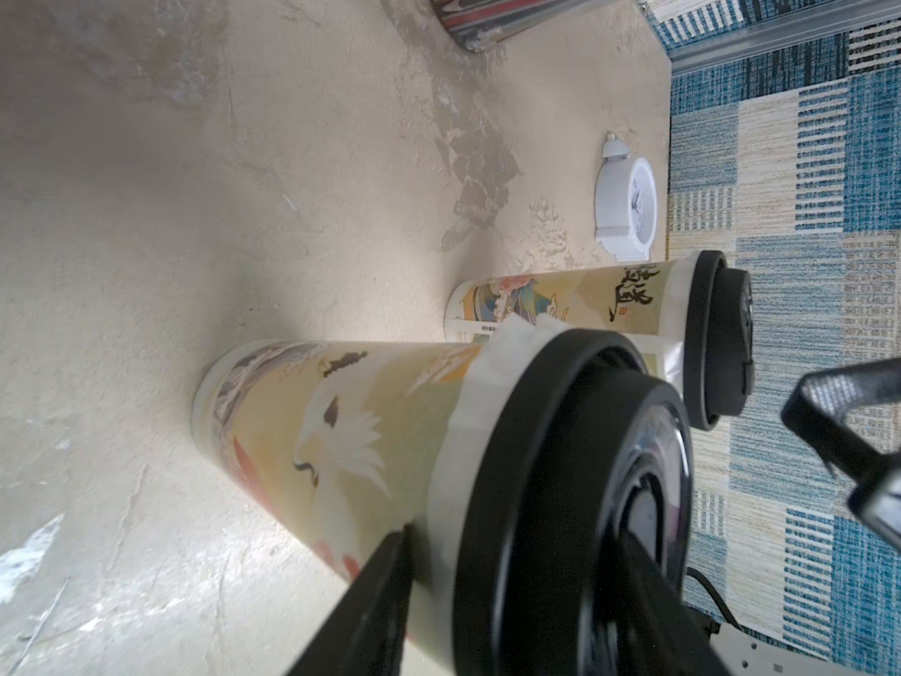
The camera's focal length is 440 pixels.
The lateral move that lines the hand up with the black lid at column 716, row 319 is 0.103 metres to the right.
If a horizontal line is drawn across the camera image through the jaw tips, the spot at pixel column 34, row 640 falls below it.
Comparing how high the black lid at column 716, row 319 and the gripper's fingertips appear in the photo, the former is higher.
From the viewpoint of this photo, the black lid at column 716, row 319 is 0.219 metres away.
